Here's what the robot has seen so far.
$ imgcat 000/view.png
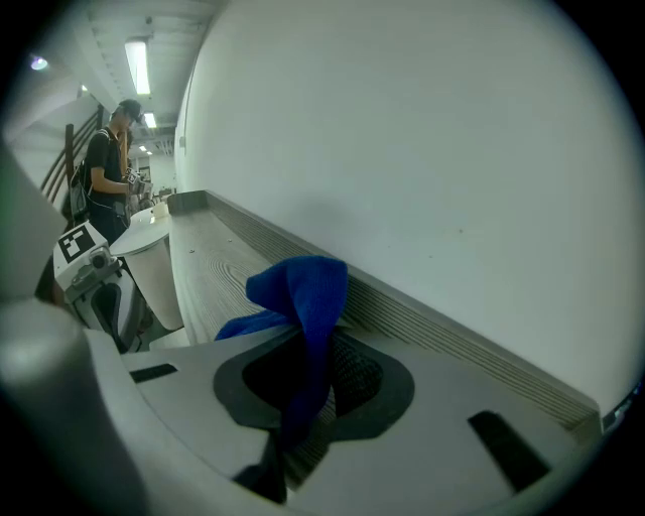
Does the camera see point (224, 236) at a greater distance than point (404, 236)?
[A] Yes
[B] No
[A] Yes

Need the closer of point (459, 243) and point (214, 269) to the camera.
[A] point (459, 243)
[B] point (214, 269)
[A] point (459, 243)

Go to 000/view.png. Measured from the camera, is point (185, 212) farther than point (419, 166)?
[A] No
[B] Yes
[B] Yes

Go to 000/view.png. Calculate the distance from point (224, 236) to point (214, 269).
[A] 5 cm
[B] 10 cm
[B] 10 cm

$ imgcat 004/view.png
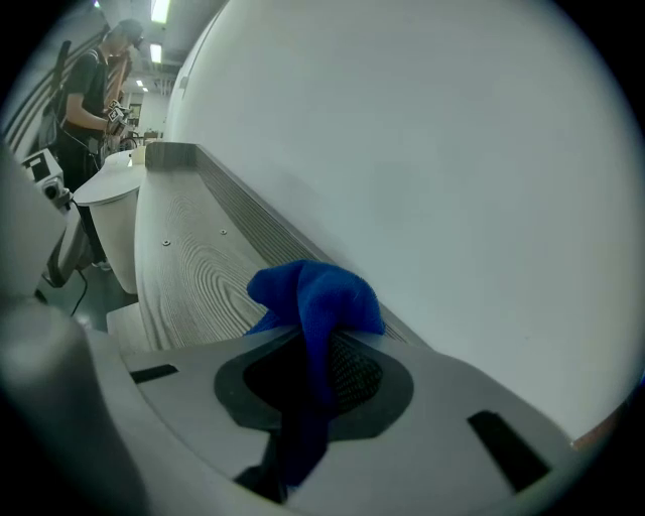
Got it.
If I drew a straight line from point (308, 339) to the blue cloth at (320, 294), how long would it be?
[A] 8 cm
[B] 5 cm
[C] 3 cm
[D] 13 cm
[C] 3 cm

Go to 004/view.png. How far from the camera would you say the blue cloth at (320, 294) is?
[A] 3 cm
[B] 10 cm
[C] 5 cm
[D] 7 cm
[B] 10 cm

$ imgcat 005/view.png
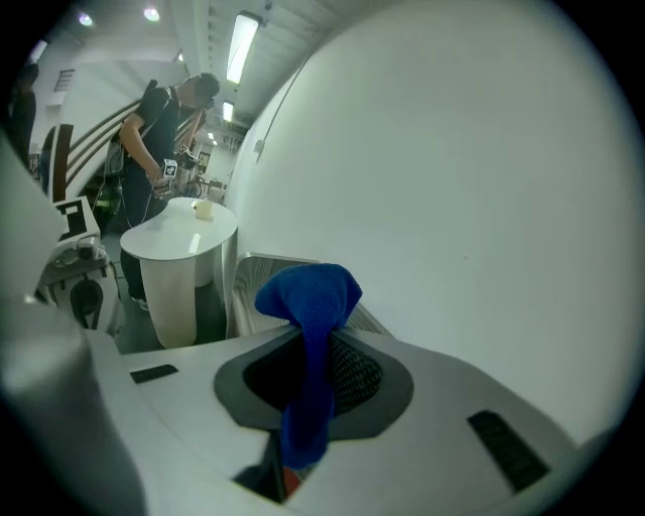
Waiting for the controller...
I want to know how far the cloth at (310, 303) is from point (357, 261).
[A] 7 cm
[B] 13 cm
[B] 13 cm

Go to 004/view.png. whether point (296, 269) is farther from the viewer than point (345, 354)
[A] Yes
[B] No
[A] Yes

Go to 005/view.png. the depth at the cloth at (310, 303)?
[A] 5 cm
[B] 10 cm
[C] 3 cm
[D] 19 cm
[B] 10 cm

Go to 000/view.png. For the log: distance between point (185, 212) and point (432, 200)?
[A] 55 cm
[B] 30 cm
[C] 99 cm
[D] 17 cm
[A] 55 cm

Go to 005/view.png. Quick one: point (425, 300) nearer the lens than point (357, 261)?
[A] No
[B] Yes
[B] Yes

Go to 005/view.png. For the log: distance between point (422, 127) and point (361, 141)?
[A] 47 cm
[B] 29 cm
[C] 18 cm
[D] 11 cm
[D] 11 cm

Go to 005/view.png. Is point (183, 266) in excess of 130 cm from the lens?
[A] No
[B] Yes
[A] No

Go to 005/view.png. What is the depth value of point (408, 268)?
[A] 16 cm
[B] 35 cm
[A] 16 cm

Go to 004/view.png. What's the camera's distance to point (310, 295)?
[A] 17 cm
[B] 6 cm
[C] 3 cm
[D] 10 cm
[D] 10 cm

